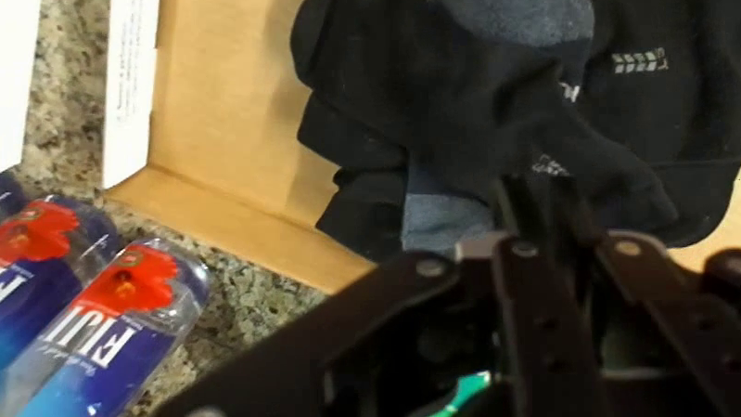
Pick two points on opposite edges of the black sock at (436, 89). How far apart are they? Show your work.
True size ≈ 19.8 cm
Opposite edges: (296, 18), (673, 209)
Size in the image = √((673 − 296)² + (209 − 18)²) = 423 px
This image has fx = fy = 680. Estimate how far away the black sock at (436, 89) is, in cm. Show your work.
Depth = focal length × true size / size in the image = 680 × 19.8 / 423 = 31.8 cm
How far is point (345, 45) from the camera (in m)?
0.324
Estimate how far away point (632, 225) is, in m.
0.326
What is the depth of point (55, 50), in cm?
40.7
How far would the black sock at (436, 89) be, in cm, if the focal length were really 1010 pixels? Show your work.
Depth = focal length × true size / size in the image = 1010 × 19.8 / 423 = 47.3 cm
